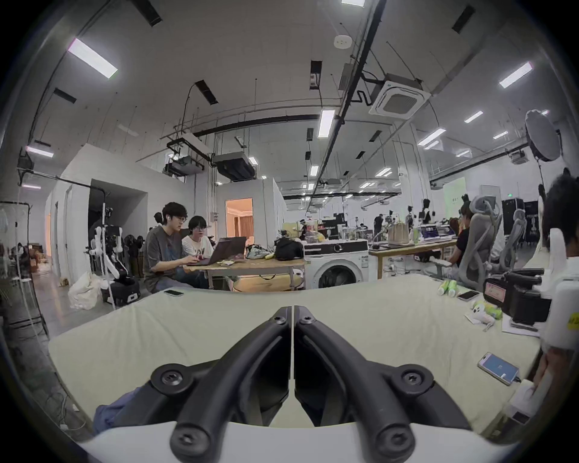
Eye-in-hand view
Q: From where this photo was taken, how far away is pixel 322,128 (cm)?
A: It's about 360.7 cm away.
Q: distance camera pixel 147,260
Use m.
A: Its depth is about 1.149 m.
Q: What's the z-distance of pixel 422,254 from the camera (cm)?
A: 331.5 cm, roughly.
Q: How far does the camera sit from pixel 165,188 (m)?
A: 4.400 m.
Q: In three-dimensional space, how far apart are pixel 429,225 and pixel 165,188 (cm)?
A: 636.4 cm or so.
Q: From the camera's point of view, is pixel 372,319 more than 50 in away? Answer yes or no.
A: no
